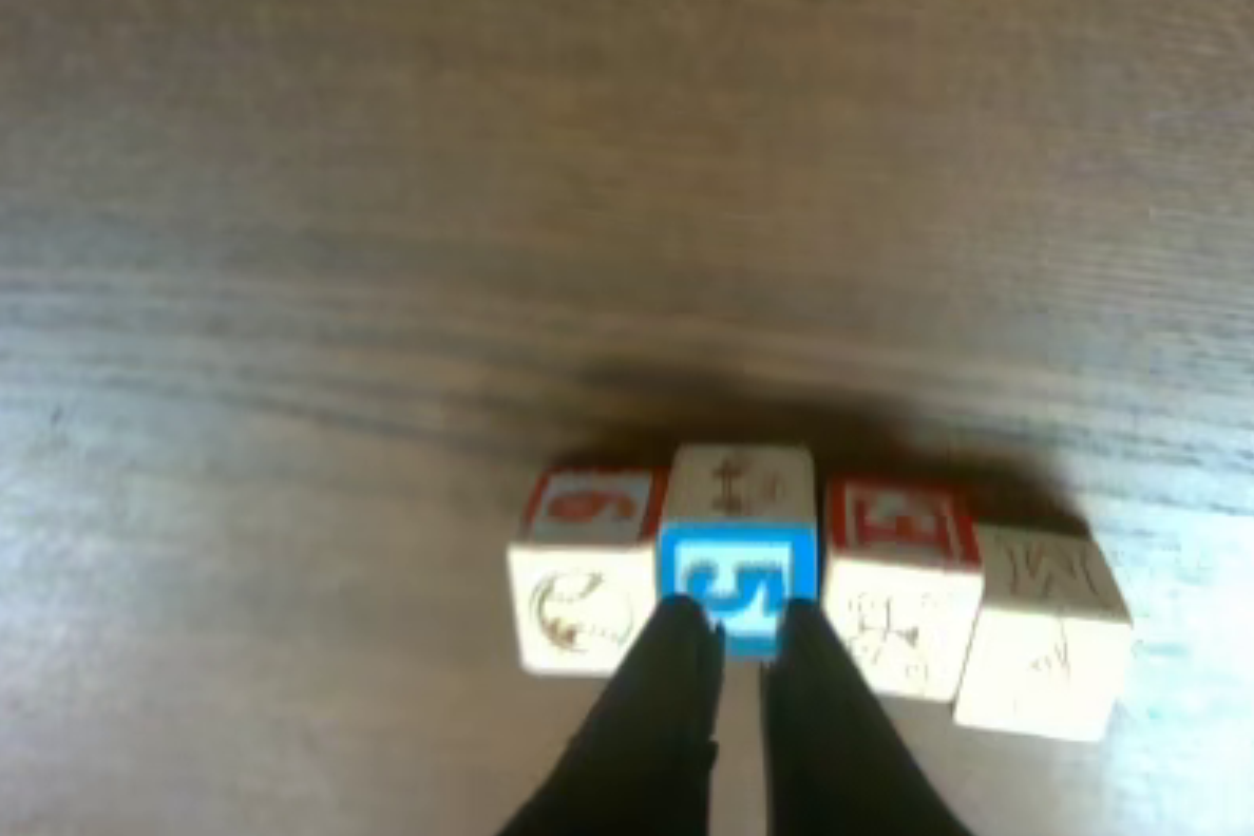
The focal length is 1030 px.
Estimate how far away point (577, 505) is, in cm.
21.0
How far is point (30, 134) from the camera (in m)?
0.21
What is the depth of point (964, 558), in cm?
20.0
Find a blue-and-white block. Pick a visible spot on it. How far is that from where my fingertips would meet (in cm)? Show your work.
Where the fingertips would meet: pixel (732, 649), depth ≈ 9.5 cm
Blue-and-white block: pixel (739, 555), depth ≈ 19.2 cm
Forward = object depth − fingertip depth = 19.2 − 9.5 = 9.7 cm
Right of the fingertips ≈ 0.1 cm
Down from the fingertips ≈ 1.8 cm
Total distance = √(forward² + right² + down²) = √(9.7² + 0.1² + 1.8²) = 9.9 cm
